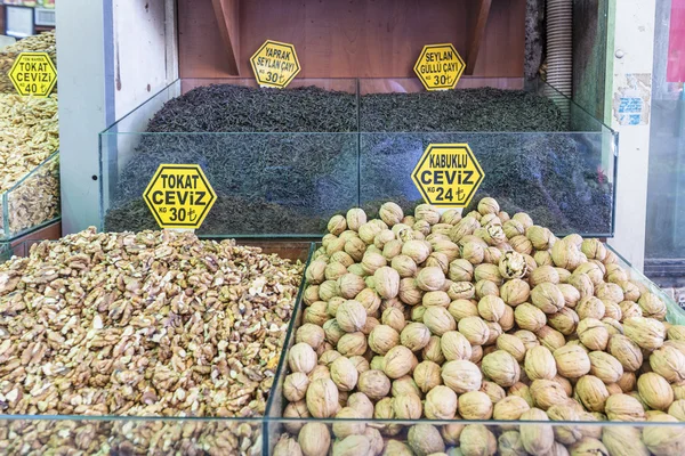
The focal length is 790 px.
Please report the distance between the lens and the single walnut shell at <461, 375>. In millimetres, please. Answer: 789 mm from the camera.
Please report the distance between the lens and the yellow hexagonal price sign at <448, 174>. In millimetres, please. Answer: 1118 mm from the camera.
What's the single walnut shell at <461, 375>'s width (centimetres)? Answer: Probably around 3.3 cm.
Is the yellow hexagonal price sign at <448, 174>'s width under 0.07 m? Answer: no
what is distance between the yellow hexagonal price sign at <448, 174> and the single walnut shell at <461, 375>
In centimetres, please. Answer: It's about 39.8 cm.
